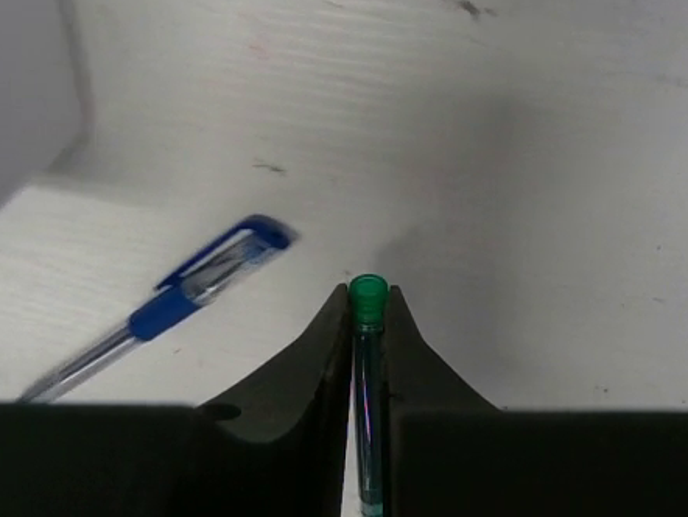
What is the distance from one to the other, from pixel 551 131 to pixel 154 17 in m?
0.091

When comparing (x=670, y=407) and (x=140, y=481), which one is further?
(x=670, y=407)

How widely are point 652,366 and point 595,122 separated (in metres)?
0.080

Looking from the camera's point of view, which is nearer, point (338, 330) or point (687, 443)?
point (687, 443)

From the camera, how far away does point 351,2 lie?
123mm

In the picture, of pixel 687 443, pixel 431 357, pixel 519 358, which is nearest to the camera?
pixel 687 443

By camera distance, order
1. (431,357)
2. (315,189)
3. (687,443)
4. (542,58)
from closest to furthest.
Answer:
(687,443) < (431,357) < (542,58) < (315,189)

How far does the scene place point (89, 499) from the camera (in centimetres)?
3.2

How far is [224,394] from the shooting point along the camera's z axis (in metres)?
0.087

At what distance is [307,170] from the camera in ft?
0.497

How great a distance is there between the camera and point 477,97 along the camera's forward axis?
0.130 meters

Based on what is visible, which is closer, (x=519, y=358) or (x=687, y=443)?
(x=687, y=443)

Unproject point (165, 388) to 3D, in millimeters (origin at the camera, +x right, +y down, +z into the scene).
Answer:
(-62, 46, 222)

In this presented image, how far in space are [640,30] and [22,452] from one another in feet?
0.402

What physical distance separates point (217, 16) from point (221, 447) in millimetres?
112

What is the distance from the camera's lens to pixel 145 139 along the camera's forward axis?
15.7 centimetres

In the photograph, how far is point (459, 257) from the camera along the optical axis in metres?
0.158

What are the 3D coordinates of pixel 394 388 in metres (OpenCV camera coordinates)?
(0.007, 0.018, 0.087)

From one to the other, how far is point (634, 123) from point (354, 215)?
7.0 centimetres

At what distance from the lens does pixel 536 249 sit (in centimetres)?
15.1

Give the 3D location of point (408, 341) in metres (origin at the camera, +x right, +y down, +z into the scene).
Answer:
(0.012, 0.015, 0.108)

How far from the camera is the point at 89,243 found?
18.4 centimetres
